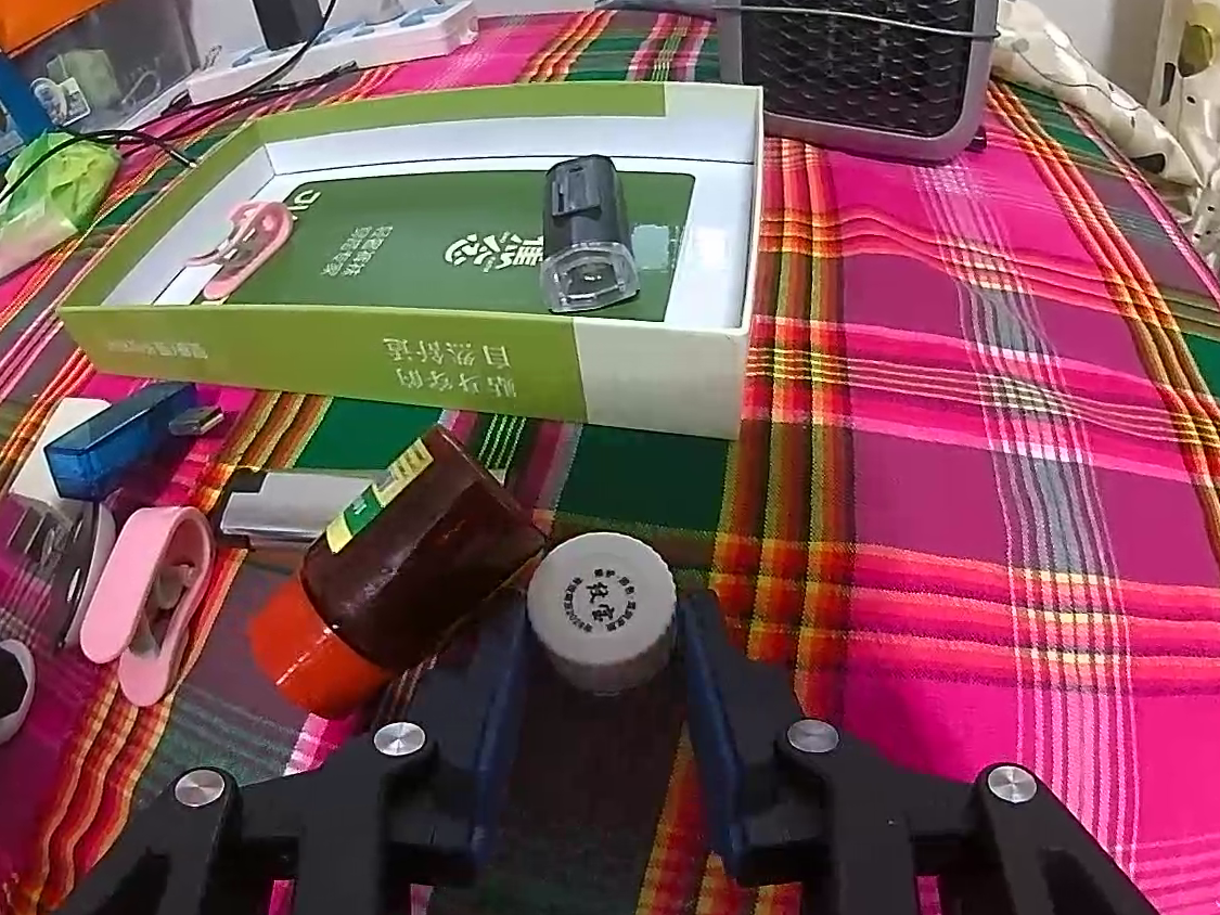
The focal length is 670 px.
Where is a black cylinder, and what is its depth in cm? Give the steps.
Location: (586, 237)
Opposite edges: (542, 243), (628, 226)
Size in pixels = sqrt((628 - 542)^2 + (243 - 226)^2) = 88 px
Real size: about 2.6 cm
Depth = focal length * real size / size in pixels = 670 * 2.6 / 88 = 19.8 cm
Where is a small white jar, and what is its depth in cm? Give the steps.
Location: (602, 606)
Opposite edges: (565, 541), (648, 678)
Size in pixels = sqrt((648 - 565)^2 + (678 - 541)^2) = 160 px
Real size: about 2.9 cm
Depth = focal length * real size / size in pixels = 670 * 2.9 / 160 = 12.1 cm
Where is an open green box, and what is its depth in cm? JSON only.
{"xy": [342, 368], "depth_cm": 17.0}
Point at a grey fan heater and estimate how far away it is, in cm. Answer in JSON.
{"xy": [855, 31], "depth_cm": 20.9}
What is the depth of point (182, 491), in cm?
16.6
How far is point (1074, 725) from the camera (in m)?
0.102
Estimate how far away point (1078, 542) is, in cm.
12.9
